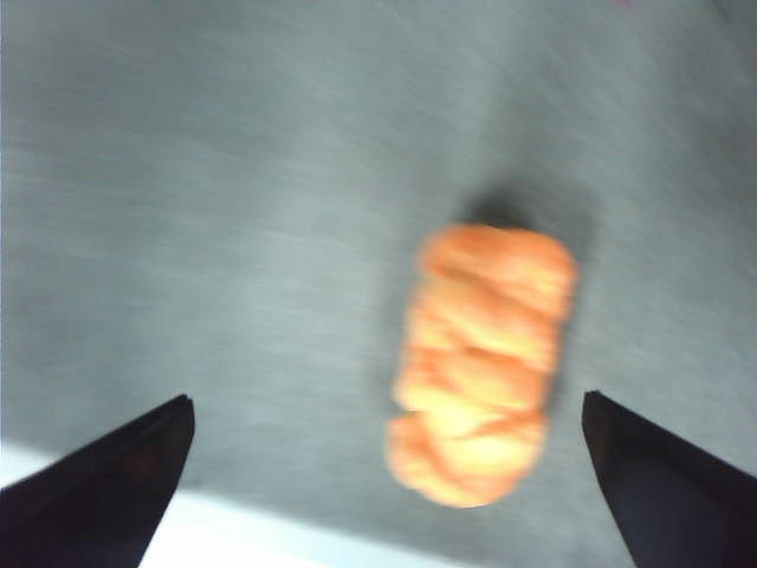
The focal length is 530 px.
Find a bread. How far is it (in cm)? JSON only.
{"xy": [484, 366], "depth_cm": 20.4}
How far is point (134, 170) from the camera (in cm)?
27.8
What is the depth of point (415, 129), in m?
0.242
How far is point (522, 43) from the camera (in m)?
0.229
